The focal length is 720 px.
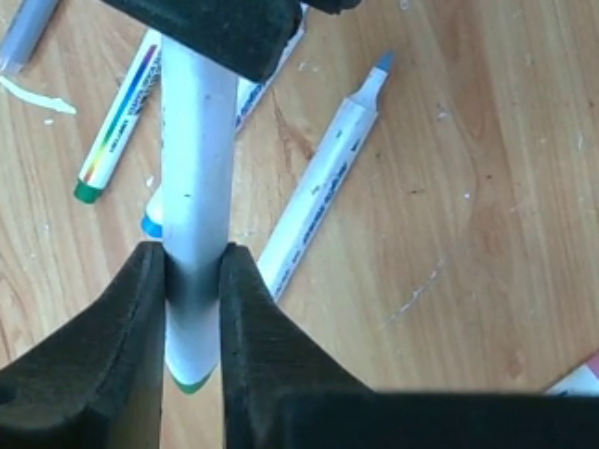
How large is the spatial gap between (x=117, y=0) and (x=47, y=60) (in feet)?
0.606

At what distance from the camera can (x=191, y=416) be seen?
0.288m

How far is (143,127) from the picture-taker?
0.264 meters

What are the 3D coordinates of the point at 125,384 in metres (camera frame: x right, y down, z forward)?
(-0.020, 0.018, 0.081)

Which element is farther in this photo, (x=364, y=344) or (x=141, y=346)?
(x=364, y=344)

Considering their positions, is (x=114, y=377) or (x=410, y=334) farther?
(x=410, y=334)

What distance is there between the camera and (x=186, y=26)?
0.093 meters

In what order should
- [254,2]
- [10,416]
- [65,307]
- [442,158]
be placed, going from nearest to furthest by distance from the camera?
[10,416] → [254,2] → [442,158] → [65,307]

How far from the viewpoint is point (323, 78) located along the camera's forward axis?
25.4 cm

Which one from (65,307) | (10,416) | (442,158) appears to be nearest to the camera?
(10,416)

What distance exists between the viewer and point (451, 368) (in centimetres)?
27.2

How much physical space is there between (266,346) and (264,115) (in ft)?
0.571

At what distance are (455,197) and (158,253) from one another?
0.147 m

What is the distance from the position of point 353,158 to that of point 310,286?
0.167 ft

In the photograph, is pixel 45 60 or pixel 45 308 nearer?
pixel 45 60

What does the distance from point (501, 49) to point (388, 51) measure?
38 mm

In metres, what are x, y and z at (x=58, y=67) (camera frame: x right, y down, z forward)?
(-0.091, -0.059, 0.262)

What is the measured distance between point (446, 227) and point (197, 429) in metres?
0.125

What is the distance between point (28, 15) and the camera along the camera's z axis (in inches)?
9.79

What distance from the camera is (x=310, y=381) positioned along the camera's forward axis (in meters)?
0.083

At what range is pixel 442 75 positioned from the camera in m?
0.250

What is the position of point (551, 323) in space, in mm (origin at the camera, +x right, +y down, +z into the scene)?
(88, 34, 265)

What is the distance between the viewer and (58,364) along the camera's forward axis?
85 mm
